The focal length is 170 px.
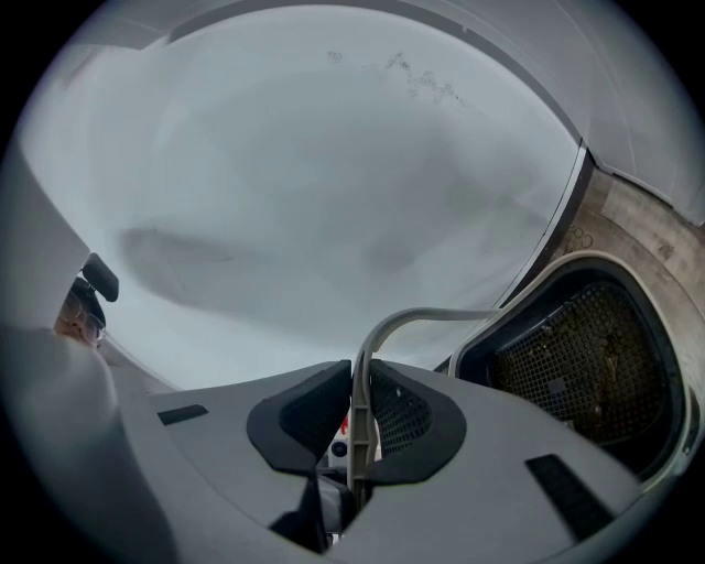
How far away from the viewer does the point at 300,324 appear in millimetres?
360

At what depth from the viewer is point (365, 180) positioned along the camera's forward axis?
7.09 inches

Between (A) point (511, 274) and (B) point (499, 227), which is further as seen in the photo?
(A) point (511, 274)

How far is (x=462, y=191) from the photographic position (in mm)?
191

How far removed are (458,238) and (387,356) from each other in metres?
0.418

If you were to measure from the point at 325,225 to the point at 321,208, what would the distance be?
0.077 feet

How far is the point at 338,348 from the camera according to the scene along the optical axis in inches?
17.26

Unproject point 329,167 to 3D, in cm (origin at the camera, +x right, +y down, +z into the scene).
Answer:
(-3.1, -12.7, 16.7)

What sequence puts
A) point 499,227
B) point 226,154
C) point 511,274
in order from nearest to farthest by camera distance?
point 226,154
point 499,227
point 511,274

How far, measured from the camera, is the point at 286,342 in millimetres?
405

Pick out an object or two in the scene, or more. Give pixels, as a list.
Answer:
- container [582,263]

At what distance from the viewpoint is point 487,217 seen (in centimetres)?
21.9

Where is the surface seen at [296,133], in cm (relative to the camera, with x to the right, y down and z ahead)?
(-6.4, -15.5, 13.7)

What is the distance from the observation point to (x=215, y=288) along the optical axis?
270 mm

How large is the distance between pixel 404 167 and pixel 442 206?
0.256 ft

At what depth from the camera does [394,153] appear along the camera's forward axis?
6.31 inches

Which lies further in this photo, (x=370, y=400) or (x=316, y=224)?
(x=316, y=224)

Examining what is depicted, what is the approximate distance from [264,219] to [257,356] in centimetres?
46.2
